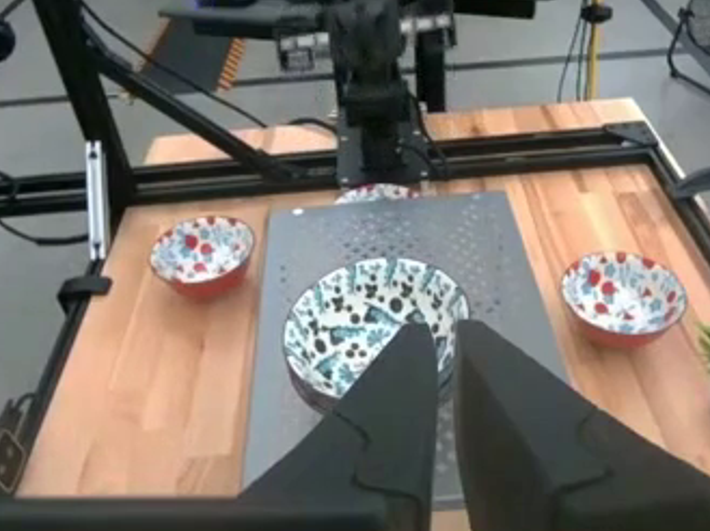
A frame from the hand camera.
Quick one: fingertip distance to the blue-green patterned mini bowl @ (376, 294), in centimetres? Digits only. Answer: 38.2
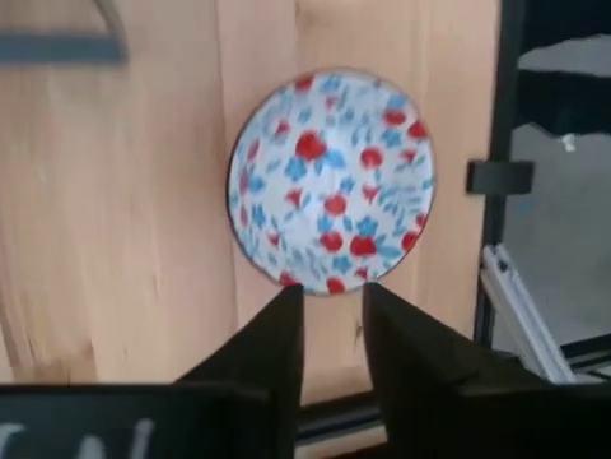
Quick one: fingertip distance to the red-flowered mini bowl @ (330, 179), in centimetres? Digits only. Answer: 14.7
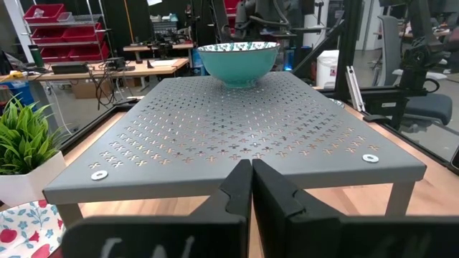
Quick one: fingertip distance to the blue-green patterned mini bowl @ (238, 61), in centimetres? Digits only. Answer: 22.8
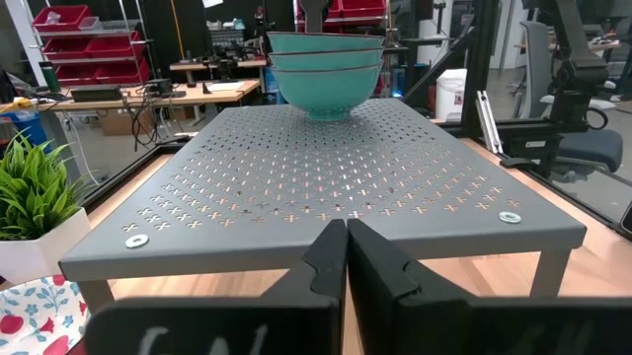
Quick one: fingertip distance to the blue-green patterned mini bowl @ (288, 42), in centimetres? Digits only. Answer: 23.2
